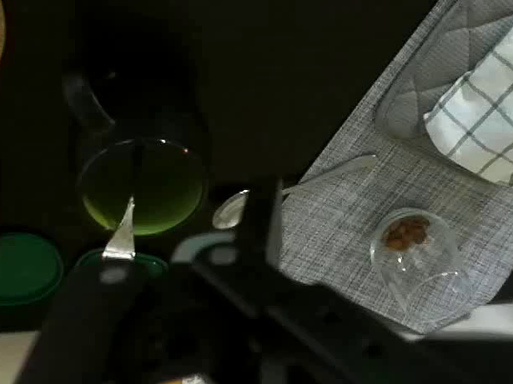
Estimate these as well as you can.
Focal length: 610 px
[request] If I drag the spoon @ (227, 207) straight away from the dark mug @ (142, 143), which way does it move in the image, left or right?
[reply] right
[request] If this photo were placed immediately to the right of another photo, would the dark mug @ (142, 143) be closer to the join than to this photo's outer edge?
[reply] yes
